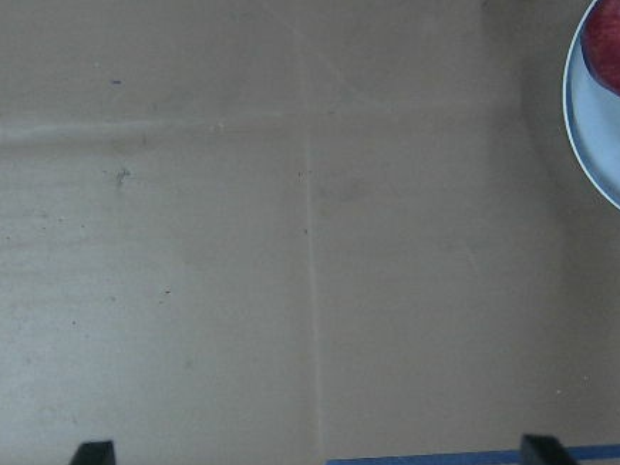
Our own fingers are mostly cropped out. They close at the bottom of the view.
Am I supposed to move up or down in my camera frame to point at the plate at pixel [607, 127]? up
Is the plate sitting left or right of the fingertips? right
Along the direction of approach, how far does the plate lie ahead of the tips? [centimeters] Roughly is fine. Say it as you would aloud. twenty-seven centimetres
